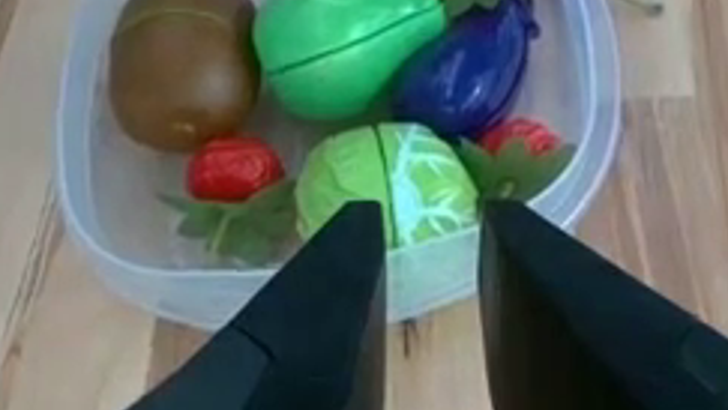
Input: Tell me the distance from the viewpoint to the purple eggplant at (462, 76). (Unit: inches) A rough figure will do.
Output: ~11 inches
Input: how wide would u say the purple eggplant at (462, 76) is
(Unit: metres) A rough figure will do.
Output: ~0.03 metres
